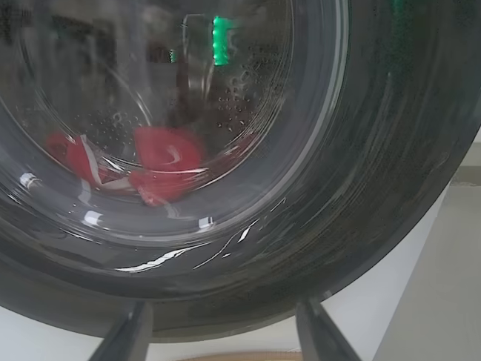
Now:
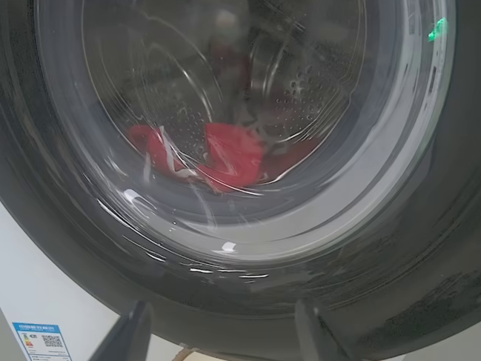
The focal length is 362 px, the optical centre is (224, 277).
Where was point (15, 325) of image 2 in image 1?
out of view
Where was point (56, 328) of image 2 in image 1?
out of view
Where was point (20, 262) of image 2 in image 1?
out of view
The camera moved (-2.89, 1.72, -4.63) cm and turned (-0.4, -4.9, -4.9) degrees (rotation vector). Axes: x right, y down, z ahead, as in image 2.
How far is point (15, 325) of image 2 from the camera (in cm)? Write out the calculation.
In image 1: out of view, so can't triangulate
Depth ~ 53.8 cm
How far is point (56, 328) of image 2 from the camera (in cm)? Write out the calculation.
In image 1: out of view, so can't triangulate
Depth ~ 53.8 cm
